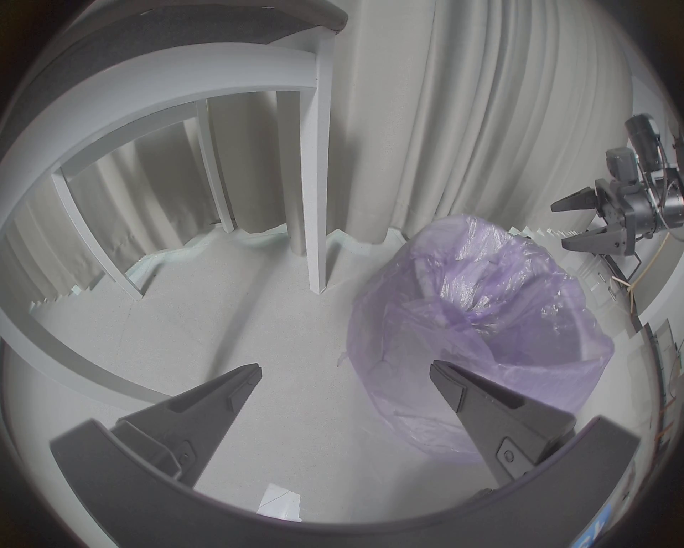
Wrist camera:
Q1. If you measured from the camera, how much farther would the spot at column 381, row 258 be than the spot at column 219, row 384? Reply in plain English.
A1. The gap is 43.7 centimeters.

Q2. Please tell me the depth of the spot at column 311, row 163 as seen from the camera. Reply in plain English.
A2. The camera is 20.7 centimeters from the spot at column 311, row 163.

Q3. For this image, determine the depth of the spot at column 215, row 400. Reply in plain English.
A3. Estimated at 5.4 centimeters.

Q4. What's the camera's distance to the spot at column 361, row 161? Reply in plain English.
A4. The camera is 37.0 centimeters from the spot at column 361, row 161.

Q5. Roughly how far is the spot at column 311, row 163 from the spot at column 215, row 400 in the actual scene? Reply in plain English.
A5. The distance is about 24.0 centimeters.

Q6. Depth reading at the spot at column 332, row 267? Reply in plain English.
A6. 46.0 centimeters, roughly.

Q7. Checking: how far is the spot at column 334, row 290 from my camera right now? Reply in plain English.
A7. Its depth is about 40.7 centimeters.

